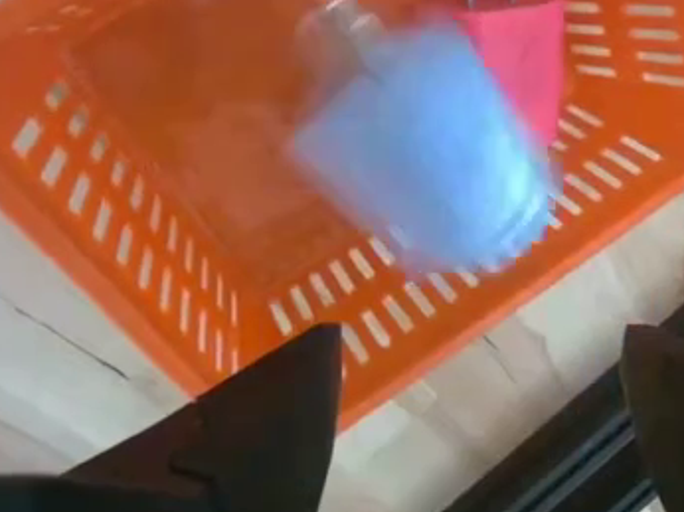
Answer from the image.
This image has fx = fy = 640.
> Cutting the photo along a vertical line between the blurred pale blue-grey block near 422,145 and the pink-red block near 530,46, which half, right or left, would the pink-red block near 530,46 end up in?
right
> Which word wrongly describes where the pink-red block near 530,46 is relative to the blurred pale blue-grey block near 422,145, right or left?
left
